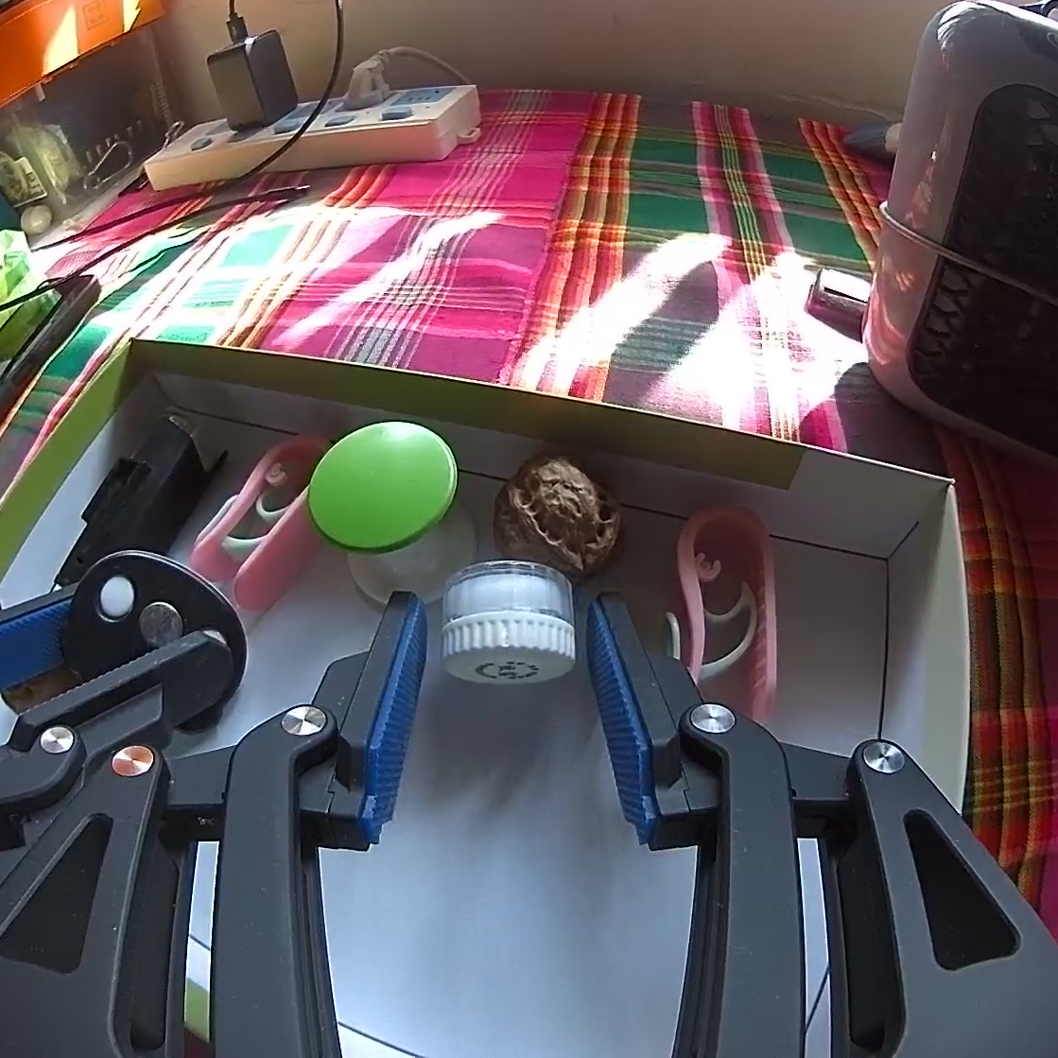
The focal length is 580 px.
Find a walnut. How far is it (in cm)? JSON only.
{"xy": [558, 513], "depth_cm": 11.5}
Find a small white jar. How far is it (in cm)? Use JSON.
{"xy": [507, 626], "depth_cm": 10.4}
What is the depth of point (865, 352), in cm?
16.0
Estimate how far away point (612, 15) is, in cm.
32.8
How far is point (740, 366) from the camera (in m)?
0.172
